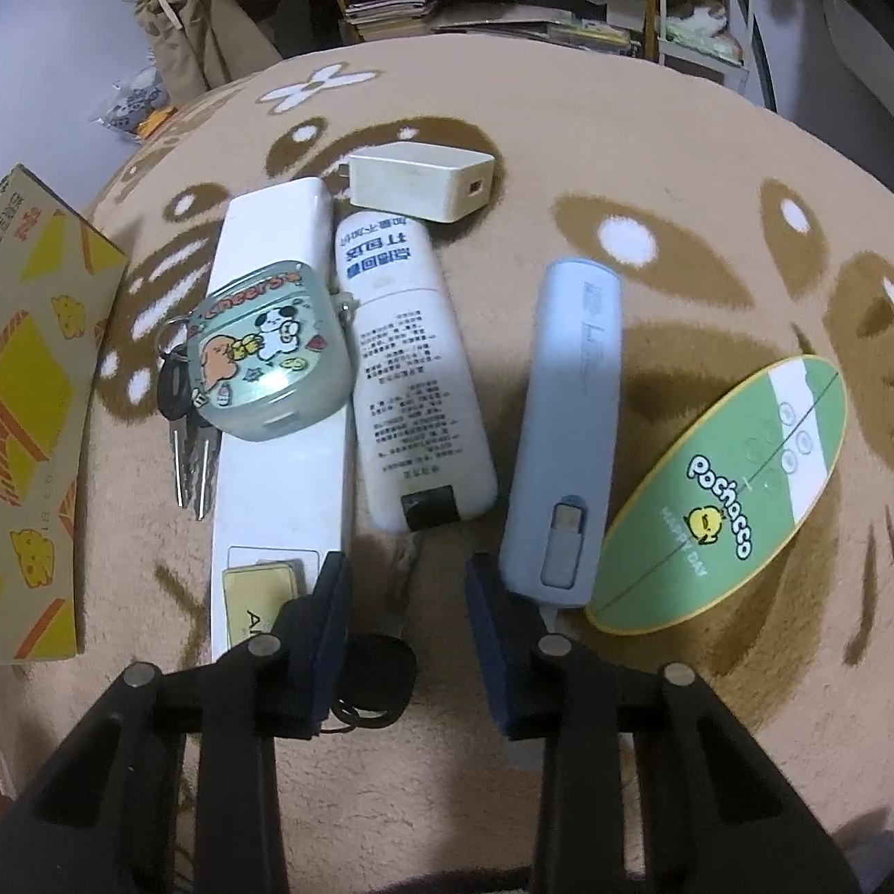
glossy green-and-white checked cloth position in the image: Not in view
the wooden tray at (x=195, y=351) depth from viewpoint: Can't see any wooden tray
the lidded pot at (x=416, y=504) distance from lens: Not in this picture
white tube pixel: (x=409, y=343)
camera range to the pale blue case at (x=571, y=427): 0.112 m
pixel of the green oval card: (x=733, y=496)
